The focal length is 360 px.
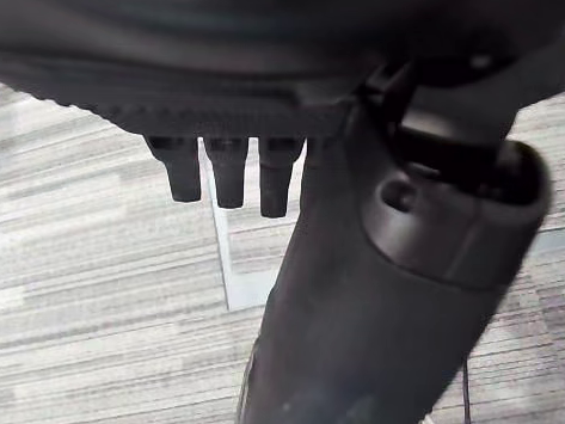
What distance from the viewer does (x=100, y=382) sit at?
0.59m

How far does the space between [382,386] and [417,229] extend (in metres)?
0.06

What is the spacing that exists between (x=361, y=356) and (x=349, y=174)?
57 millimetres

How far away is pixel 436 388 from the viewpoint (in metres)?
0.11

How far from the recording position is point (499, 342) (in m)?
0.54

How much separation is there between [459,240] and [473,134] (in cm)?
2.1

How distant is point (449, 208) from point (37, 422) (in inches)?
30.96

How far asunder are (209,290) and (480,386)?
1.456 feet

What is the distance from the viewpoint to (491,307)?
91mm

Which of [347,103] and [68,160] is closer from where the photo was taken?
[347,103]

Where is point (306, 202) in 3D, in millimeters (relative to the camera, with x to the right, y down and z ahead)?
(6, -2, 96)

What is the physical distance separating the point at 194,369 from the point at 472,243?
1.937ft

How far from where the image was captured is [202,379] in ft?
1.87

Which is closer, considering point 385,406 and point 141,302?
point 385,406

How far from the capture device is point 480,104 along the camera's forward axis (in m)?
0.06

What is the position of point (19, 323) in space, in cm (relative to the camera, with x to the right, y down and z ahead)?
(-48.4, 20.5, 63.7)

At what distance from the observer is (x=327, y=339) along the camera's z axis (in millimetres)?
104

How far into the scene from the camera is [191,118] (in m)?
0.07

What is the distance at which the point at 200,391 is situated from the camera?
1.862 feet

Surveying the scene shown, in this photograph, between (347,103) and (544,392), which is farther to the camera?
(544,392)

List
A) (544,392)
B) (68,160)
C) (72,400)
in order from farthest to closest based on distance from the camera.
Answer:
(68,160)
(72,400)
(544,392)

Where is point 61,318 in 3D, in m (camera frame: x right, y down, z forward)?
(-0.399, 0.192, 0.626)

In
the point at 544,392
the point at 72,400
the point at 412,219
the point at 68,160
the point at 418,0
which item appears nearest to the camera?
the point at 418,0
